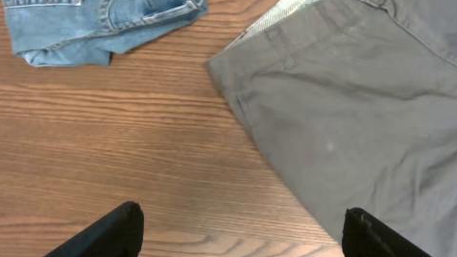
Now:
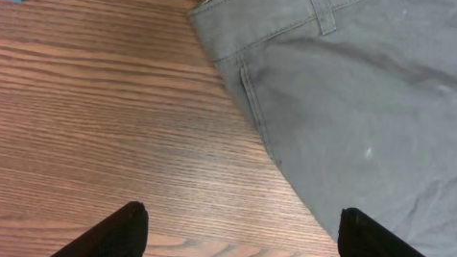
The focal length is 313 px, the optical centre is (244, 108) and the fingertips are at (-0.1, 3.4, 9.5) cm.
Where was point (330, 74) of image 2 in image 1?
[295, 93]
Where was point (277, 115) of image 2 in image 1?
[265, 125]
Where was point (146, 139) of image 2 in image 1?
[177, 151]
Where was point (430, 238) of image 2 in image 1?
[393, 214]
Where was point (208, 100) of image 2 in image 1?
[219, 120]
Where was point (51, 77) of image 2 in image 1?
[118, 112]
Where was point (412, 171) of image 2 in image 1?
[365, 160]
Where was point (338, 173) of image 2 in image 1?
[313, 166]
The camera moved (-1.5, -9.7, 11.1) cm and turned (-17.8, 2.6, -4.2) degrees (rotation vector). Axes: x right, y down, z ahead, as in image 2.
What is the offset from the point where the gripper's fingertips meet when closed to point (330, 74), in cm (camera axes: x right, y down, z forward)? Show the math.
Same point in image 1: (295, 93)
Lens distortion: small
Without the rotation = (295, 93) rotated by (17.8, -2.6, 4.2) degrees = (288, -5)
Disparity in y = -5 − 74 = -79 px
Pixels from centre = -5 − 108 = -113 px
Depth = (focal length × move down − pixels from centre × move ahead) / disparity = (313 × (-9.7) − (-113) × 11.1) / (-79) = (-3036.1 − (-1254.3)) / (-79) = -1781.8 / (-79) = 22.6 cm
Right of the camera = (x − centre x) × depth / focal length = (330 − 244) × 22.6 / 313 = 6.2 cm
Down from the camera = (y − centre y) × depth / focal length = (74 − 108) × 22.6 / 313 = -2.5 cm
From the fingertips = (right, down, depth) − fingertips = (6.2, -2.5, 22.6) − (-0.1, 3.4, 9.5) = (6.3, -5.9, 13.1) cm
Between the fingers? no
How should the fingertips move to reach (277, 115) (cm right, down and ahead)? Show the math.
Same point in image 1: (265, 125)
Lens distortion: small
Without the rotation = (265, 125) rotated by (17.8, -2.6, 4.2) degrees = (253, 27)
Disparity in y = 27 − 115 = -88 px
Pixels from centre = 27 − 108 = -81 px
Depth = (focal length × move down − pixels from centre × move ahead) / disparity = (313 × (-9.7) − (-81) × 11.1) / (-88) = (-3036.1 − (-899.1)) / (-88) = -2137 / (-88) = 24.3 cm
Right of the camera = (x − centre x) × depth / focal length = (277 − 244) × 24.3 / 313 = 2.6 cm
Down from the camera = (y − centre y) × depth / focal length = (115 − 108) × 24.3 / 313 = 0.5 cm
From the fingertips = (right, down, depth) − fingertips = (2.6, 0.5, 24.3) − (-0.1, 3.4, 9.5) = (2.7, -2.9, 14.8) cm
Between the fingers? no
